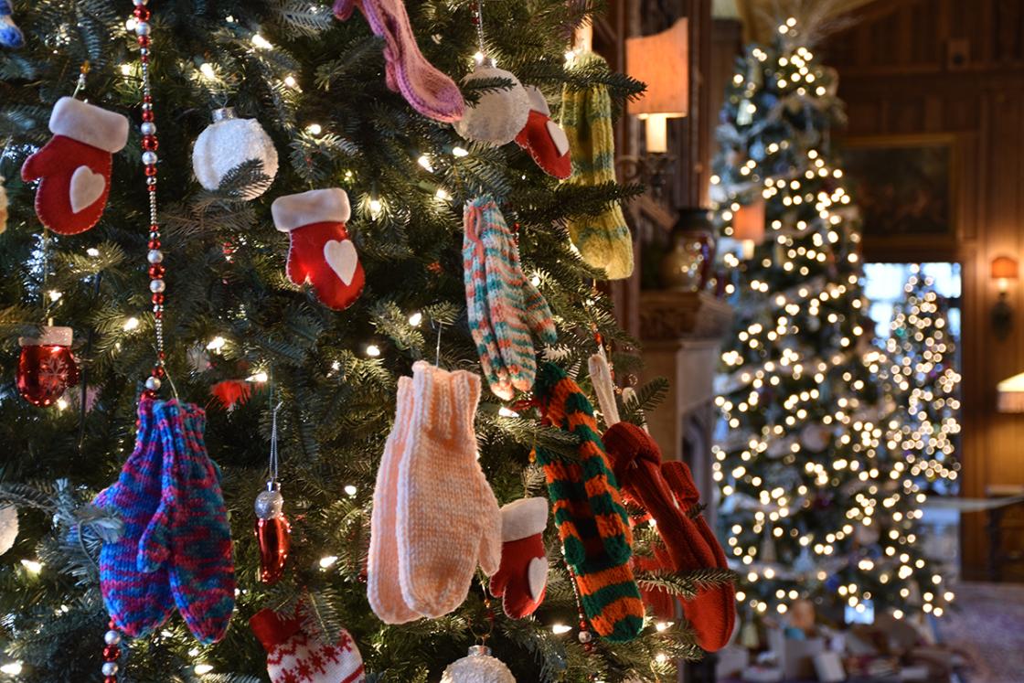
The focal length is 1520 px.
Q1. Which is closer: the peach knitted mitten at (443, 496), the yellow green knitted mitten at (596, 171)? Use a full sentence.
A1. Between the peach knitted mitten at (443, 496) and the yellow green knitted mitten at (596, 171), the one closer to the camera is the peach knitted mitten.

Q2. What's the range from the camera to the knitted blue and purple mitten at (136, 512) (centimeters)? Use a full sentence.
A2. The knitted blue and purple mitten at (136, 512) is at a depth of 116.6 centimeters.

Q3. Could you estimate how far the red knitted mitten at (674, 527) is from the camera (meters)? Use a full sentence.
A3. The camera sees the red knitted mitten at (674, 527) at a depth of 1.467 meters.

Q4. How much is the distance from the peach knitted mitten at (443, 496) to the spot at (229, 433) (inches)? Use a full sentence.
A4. A straight line from the peach knitted mitten at (443, 496) to the spot at (229, 433) would be 11.0 inches long.

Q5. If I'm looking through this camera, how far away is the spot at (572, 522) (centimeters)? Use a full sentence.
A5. The distance from the camera to the spot at (572, 522) is 137.5 centimeters.

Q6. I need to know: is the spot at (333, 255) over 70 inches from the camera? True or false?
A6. false

